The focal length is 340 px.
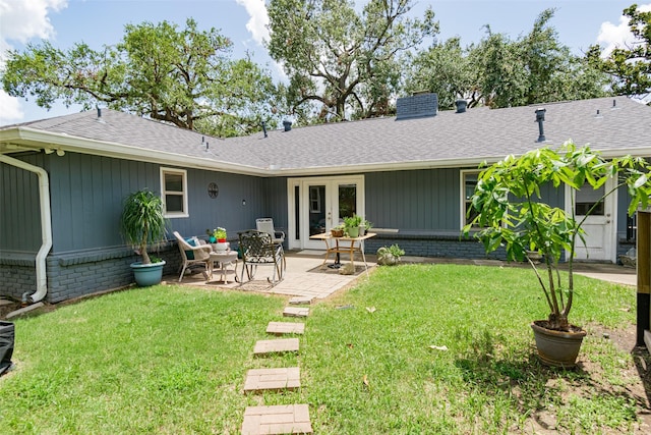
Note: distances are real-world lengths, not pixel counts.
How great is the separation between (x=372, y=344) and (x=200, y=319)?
2.08 meters

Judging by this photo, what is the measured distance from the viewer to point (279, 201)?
398 inches

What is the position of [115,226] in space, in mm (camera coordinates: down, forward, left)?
(158, 5836, 3634)

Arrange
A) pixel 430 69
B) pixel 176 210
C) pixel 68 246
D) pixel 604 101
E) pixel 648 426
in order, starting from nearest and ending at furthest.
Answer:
pixel 648 426, pixel 68 246, pixel 176 210, pixel 604 101, pixel 430 69

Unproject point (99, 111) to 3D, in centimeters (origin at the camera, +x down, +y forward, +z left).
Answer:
(-214, 682, 457)

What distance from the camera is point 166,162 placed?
259 inches

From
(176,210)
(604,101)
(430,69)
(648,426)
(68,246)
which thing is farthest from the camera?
(430,69)

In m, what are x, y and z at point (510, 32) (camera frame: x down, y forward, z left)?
(-9.36, 17.06, -9.34)

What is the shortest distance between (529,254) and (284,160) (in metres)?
6.80

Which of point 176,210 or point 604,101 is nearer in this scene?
point 176,210

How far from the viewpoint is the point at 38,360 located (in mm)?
3023

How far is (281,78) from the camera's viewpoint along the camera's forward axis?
71.5ft

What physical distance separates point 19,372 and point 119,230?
3425 millimetres

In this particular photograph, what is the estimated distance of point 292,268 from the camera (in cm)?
721

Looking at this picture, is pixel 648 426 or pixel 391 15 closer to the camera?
pixel 648 426

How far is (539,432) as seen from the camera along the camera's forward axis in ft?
6.49

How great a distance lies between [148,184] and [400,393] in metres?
5.98

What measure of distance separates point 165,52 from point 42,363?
19258 mm

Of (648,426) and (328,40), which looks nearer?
(648,426)

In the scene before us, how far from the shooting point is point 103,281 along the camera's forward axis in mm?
5652

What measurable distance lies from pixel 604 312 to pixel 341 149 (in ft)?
24.0

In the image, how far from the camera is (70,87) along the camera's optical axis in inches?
712

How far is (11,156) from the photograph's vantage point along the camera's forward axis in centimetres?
535
